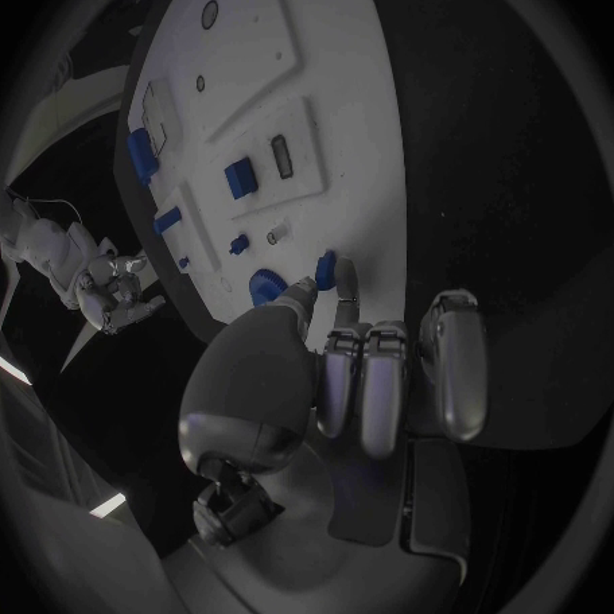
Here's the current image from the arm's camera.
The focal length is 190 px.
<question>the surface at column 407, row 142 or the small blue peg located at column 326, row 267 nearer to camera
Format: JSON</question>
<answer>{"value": "surface at column 407, row 142"}</answer>
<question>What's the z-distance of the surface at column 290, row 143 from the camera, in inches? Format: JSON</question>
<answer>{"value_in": 4.0}</answer>
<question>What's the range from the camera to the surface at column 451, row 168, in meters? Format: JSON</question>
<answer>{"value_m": 0.074}</answer>
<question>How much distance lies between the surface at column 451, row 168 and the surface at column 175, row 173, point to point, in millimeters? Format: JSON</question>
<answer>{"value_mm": 290}</answer>
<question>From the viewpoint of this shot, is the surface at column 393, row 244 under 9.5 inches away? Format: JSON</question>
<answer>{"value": true}</answer>
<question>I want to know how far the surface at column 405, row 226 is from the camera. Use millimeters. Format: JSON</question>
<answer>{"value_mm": 104}</answer>
